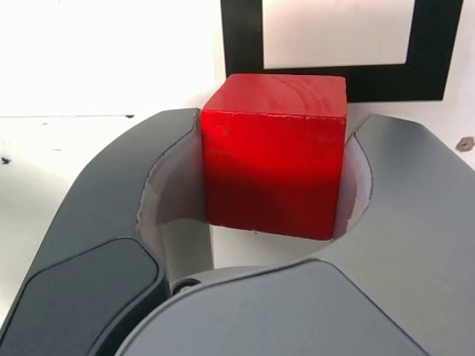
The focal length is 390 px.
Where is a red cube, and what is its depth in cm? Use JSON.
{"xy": [272, 127], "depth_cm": 10.7}
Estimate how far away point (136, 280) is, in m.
0.068
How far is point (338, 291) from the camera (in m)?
0.058
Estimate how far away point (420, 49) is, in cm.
16.7
